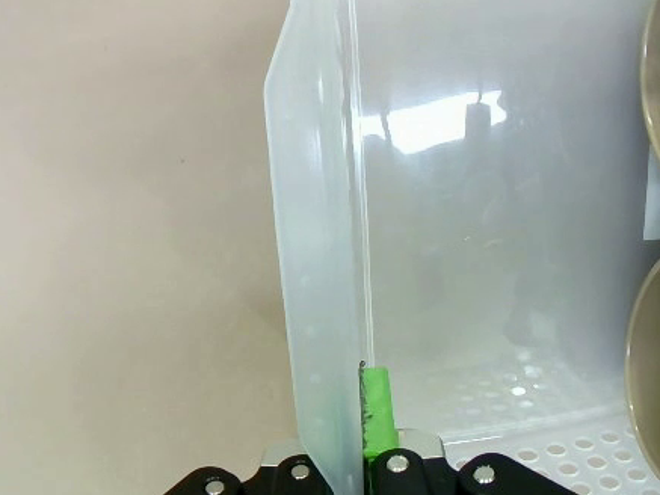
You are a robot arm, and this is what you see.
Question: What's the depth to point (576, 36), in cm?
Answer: ~16.0cm

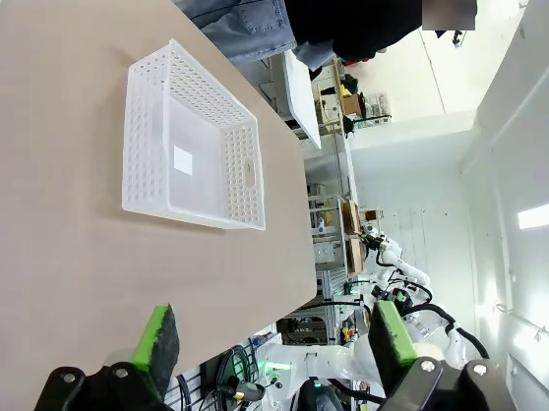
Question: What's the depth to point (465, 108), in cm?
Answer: ~384.0cm

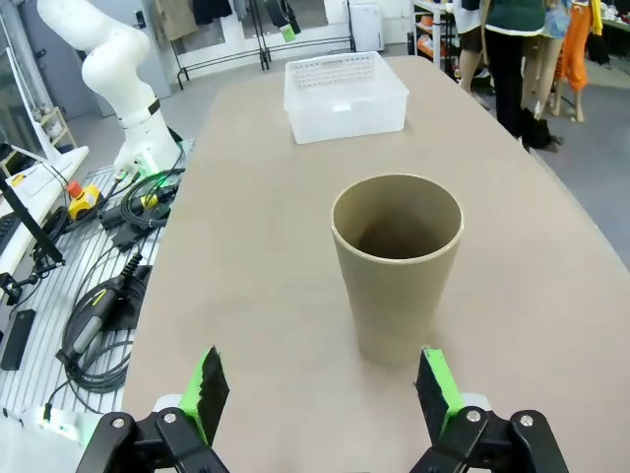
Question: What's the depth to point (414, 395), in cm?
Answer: ~28.7cm

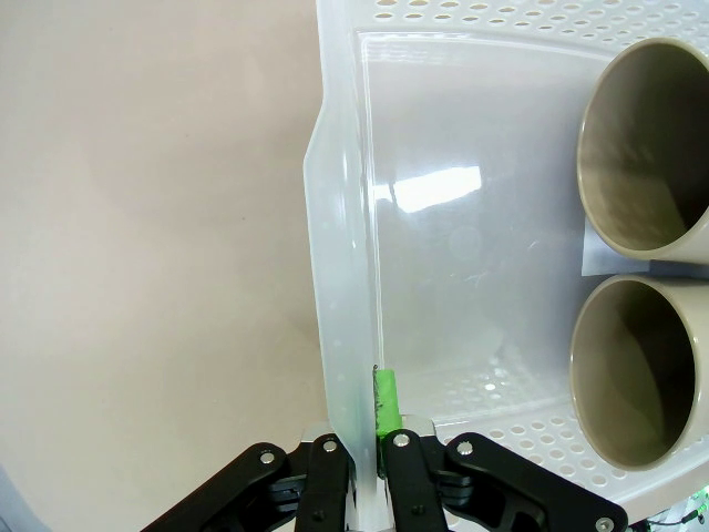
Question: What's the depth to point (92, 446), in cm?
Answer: ~25.7cm

